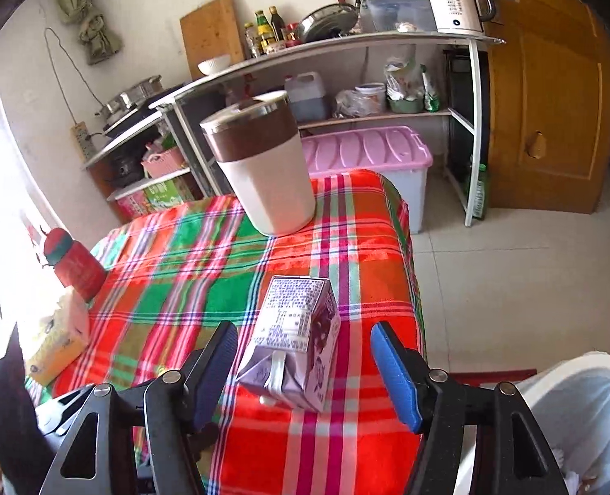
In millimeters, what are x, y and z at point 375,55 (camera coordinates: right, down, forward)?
(310, -852, 858)

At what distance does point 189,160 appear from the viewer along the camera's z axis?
875 mm

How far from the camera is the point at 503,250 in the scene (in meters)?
0.76

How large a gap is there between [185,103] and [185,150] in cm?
19.0

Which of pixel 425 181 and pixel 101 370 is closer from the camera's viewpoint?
pixel 101 370

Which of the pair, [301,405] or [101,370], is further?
[101,370]

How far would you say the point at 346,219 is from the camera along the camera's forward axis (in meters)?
0.26

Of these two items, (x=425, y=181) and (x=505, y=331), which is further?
(x=425, y=181)

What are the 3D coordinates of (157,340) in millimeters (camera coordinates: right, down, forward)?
(-143, 88, 206)

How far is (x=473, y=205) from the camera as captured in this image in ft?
2.67

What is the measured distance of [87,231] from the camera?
0.99 m

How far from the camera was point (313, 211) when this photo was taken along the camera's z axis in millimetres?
274

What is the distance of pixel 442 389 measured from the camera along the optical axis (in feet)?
0.21

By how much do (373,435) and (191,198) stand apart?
123.9 cm

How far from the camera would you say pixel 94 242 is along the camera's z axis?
1.03m

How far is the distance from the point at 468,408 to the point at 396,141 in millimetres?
916

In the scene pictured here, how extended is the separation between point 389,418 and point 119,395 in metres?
0.14

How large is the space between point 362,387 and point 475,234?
961 mm

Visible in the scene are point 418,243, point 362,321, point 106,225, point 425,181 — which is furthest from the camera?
point 106,225

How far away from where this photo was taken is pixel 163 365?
183 millimetres

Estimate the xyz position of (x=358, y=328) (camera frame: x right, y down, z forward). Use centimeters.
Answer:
(3.8, 5.7, 17.1)

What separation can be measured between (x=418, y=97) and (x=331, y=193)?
850mm

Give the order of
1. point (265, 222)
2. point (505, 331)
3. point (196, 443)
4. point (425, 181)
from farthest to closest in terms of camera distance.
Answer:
point (425, 181) > point (505, 331) > point (265, 222) > point (196, 443)
